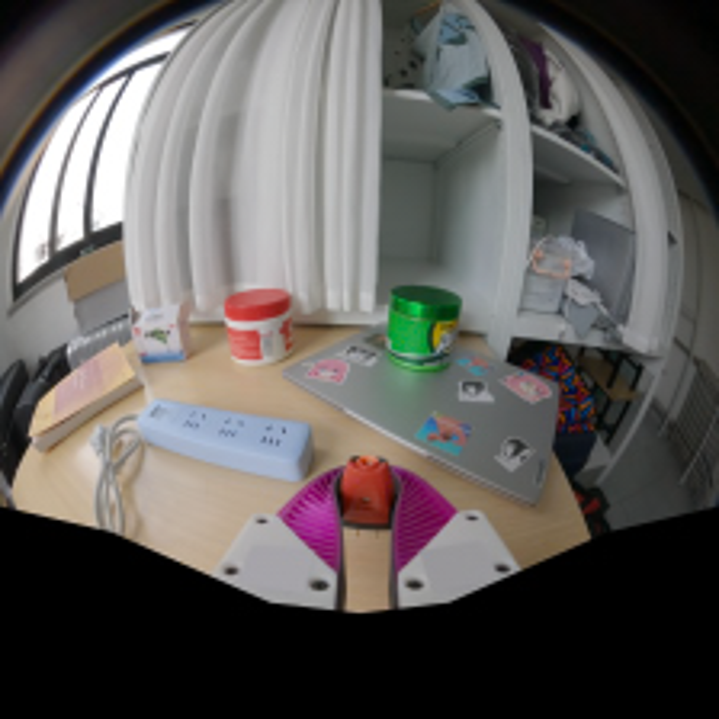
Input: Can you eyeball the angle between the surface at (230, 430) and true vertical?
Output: 87 degrees.
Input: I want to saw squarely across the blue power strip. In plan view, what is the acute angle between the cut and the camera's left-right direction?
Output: 85 degrees.
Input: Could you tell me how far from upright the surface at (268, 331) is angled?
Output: 3 degrees.
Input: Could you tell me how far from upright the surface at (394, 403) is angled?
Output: 90 degrees.
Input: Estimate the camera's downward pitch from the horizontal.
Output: 29 degrees.
